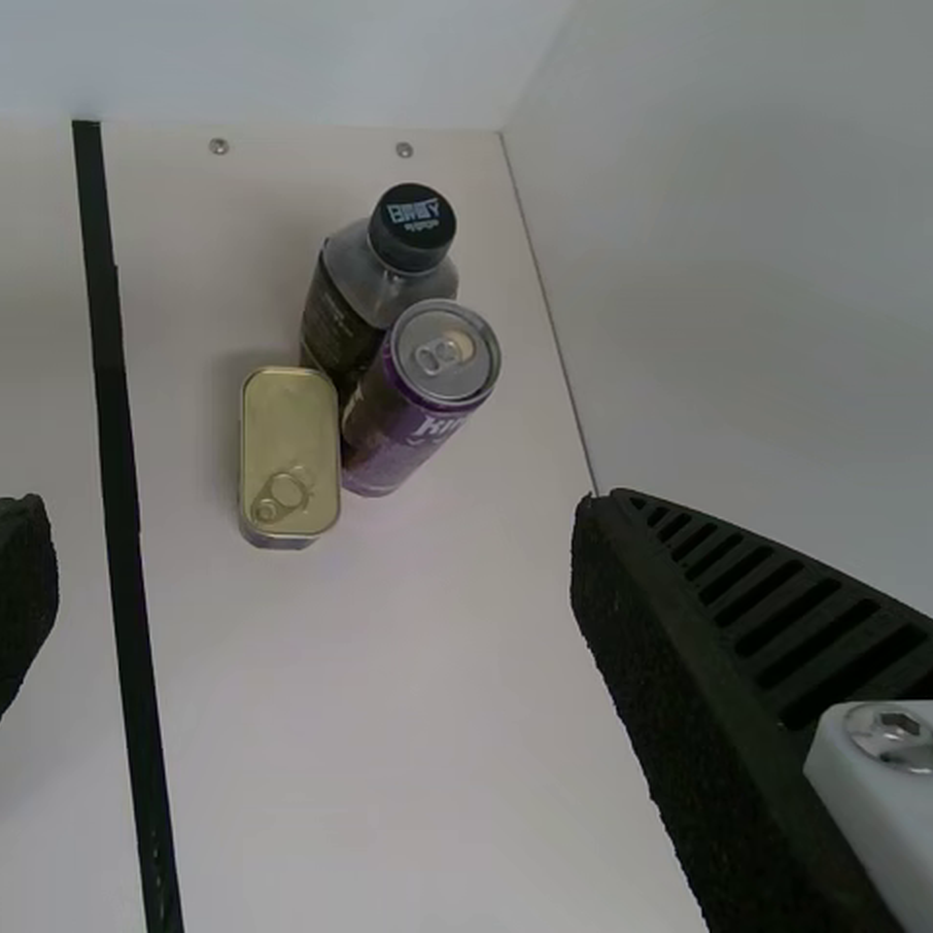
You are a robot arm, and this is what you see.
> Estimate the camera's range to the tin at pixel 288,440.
43.4 centimetres
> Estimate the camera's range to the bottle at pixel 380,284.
38.0 centimetres
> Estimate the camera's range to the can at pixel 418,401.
35.0 centimetres
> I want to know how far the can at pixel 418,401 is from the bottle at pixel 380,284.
6.9 centimetres
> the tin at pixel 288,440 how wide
5.6 centimetres
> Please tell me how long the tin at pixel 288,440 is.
10.0 centimetres
